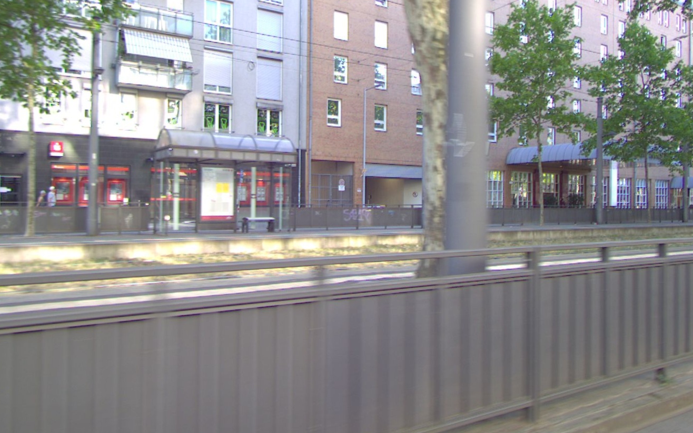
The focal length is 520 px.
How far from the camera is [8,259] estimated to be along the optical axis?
1085 centimetres

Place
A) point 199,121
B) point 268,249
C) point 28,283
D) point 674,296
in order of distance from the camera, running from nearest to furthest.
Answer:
point 674,296 → point 28,283 → point 268,249 → point 199,121

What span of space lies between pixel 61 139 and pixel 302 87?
14306 millimetres

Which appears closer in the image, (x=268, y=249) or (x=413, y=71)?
(x=413, y=71)

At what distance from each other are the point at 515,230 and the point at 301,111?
1601cm

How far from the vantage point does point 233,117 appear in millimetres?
29299

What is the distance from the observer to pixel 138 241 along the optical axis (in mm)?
12699

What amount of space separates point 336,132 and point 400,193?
9.01 metres

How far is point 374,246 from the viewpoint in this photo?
52.7ft

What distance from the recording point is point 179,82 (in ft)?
86.6

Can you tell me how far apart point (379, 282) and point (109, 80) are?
23.2 m

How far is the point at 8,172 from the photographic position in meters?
22.7

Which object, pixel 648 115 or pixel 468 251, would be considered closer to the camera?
pixel 468 251

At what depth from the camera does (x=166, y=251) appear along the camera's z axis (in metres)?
12.9

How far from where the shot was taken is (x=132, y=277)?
9.23m

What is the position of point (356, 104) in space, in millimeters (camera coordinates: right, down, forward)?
(651, -7196, 34635)

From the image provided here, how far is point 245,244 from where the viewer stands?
14184mm

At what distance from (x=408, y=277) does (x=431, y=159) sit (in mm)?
2062

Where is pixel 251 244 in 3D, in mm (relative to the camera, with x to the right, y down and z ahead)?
(-2654, 754, 14318)

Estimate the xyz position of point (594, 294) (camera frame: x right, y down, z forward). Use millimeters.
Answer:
(1539, 467, 3422)

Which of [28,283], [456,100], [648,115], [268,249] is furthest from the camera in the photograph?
[648,115]

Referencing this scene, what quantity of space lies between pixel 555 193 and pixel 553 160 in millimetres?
2905

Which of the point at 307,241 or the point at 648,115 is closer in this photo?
the point at 307,241
